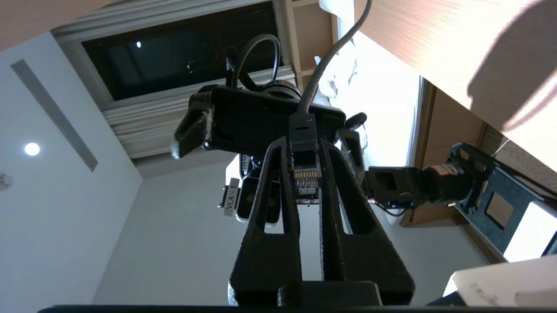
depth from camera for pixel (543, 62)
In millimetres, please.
Roughly 382 mm.
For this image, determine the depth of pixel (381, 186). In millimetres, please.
Roughly 546 mm.
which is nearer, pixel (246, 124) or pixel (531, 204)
Pixel (246, 124).
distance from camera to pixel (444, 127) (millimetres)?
Roughly 1348 mm.
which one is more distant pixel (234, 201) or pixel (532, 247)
Pixel (532, 247).
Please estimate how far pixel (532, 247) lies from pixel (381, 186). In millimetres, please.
Roughly 247 mm.
